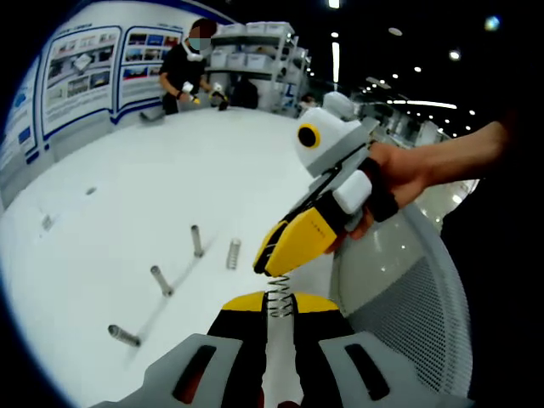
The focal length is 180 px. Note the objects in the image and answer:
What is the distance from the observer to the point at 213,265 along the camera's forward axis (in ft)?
0.811

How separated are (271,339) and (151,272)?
160 millimetres

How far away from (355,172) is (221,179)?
37.2 centimetres

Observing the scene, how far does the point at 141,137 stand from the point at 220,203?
647mm

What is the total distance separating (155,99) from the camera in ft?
5.578

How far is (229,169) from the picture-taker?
488 mm

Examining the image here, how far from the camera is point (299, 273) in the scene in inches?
10.55

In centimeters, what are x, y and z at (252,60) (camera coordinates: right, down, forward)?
(-31.5, -201.8, 184.3)

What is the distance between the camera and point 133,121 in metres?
1.529

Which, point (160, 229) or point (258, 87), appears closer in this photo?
point (160, 229)

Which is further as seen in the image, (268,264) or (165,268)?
(165,268)

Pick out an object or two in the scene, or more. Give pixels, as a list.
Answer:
- small steel coil spring (278, 303)

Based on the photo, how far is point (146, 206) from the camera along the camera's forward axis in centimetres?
30.4

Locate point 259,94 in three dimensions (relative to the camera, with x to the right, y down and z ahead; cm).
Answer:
(-21.1, -155.8, 211.9)

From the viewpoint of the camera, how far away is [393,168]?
0.159 metres

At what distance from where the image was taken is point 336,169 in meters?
0.176

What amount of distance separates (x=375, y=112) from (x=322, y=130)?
21.081ft

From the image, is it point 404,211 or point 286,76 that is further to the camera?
point 286,76
